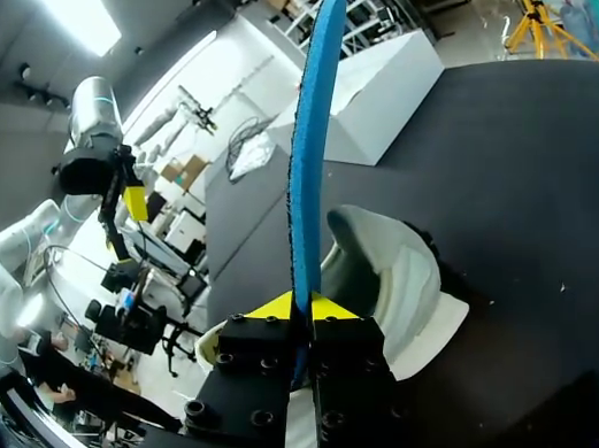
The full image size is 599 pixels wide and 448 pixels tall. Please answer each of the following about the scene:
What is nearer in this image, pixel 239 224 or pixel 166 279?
pixel 239 224

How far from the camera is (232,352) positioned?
7.4 centimetres

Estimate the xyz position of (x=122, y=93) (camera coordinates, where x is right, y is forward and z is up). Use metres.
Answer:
(-3.361, 3.175, 2.365)

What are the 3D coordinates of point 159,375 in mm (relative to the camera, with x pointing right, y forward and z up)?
(-1732, 2224, -1916)

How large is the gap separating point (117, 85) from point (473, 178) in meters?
5.25

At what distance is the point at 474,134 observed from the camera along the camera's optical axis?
0.741 ft

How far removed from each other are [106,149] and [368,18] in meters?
4.48

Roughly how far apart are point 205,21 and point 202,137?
248.0 centimetres

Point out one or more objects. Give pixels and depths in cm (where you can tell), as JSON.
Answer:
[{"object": "shoe", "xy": [388, 282]}, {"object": "insole", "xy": [312, 143], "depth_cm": 8.0}]

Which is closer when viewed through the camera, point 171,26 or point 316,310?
point 316,310

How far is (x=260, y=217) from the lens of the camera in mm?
553

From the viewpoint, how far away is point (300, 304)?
0.339 ft

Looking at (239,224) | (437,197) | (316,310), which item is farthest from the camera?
(239,224)

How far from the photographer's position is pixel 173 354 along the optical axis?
2071mm

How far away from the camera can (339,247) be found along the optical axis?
155mm

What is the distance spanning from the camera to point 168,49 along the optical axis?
322.9 cm

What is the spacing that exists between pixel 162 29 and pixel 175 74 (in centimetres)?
105.4

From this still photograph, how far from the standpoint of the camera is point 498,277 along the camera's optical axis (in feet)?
0.45
